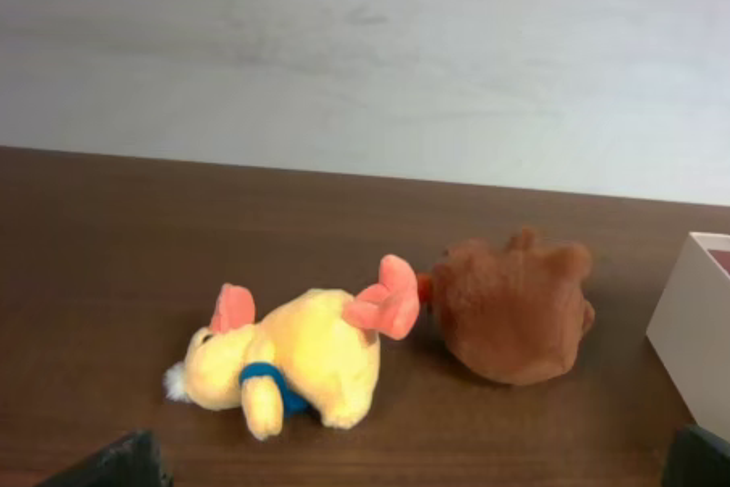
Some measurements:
- Tell me the width of the brown plush toy at (513,312) in the real world. [metres] Digits only.
= 0.095
- How far away from the viewer does the brown plush toy at (513,312) sit (metres)? Digits only.
= 0.325
